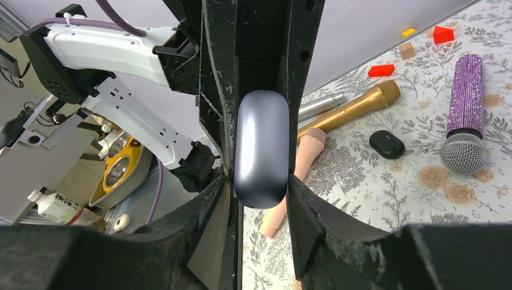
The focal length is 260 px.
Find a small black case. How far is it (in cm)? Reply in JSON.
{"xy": [386, 144], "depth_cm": 42.7}
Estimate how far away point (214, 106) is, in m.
0.21
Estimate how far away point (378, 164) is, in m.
0.44
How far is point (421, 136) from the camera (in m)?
0.43
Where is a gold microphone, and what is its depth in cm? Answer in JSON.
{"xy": [357, 106], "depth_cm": 51.8}
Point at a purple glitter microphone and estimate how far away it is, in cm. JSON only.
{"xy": [465, 115], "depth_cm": 36.2}
